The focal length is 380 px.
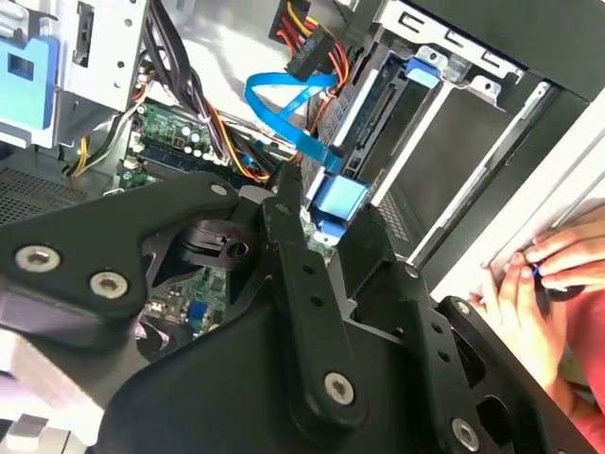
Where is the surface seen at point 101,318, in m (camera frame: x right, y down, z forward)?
(-0.033, 0.016, 0.062)

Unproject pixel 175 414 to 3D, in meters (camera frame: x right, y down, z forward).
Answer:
(-0.019, 0.029, 0.057)

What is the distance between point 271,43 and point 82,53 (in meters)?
0.187

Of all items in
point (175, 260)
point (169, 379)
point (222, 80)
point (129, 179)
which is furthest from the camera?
point (129, 179)

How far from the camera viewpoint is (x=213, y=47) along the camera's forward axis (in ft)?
1.086

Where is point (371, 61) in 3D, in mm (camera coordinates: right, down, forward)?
(41, -96, 220)

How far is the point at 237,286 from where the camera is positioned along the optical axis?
0.114 m

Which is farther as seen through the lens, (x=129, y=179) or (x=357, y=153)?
(x=129, y=179)

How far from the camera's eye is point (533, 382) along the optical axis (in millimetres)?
97

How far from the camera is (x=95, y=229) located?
3.01 inches

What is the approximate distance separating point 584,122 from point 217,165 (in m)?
0.376

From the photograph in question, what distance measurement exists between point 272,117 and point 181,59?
84 mm

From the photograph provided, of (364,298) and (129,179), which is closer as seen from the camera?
(364,298)

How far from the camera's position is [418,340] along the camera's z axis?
8.8 cm

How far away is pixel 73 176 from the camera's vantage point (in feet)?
1.188

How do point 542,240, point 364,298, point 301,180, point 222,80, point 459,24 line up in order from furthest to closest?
point 542,240
point 222,80
point 459,24
point 301,180
point 364,298

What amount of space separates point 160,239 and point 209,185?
2.7 centimetres

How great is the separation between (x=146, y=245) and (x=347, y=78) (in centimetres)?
21.3

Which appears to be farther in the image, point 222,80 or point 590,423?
point 590,423

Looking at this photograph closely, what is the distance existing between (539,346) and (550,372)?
67 mm

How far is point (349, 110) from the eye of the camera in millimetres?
222

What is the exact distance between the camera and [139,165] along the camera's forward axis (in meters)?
0.356

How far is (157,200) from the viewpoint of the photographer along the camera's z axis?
9.4 cm
